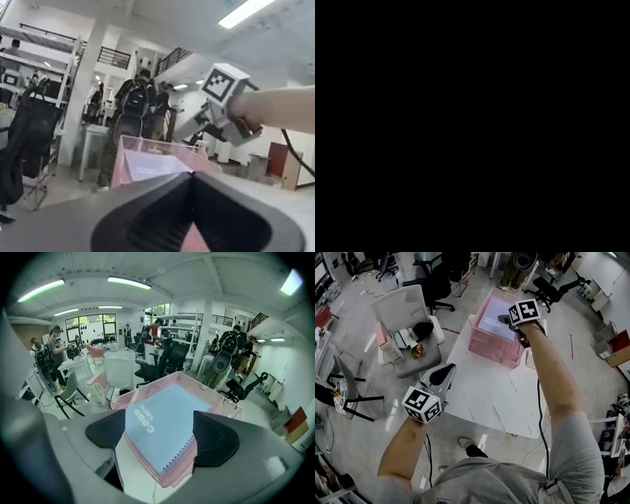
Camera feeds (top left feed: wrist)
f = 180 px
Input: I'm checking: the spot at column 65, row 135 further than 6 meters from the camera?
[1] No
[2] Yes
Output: [1] No
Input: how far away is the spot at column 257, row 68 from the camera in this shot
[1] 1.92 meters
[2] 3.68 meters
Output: [2] 3.68 meters
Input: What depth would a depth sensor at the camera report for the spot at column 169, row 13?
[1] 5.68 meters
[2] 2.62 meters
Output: [2] 2.62 meters
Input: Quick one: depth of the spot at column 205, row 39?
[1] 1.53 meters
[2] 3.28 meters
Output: [2] 3.28 meters
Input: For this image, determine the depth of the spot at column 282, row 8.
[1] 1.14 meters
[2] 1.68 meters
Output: [2] 1.68 meters
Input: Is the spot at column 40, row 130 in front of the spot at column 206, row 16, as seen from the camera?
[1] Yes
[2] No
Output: [1] Yes
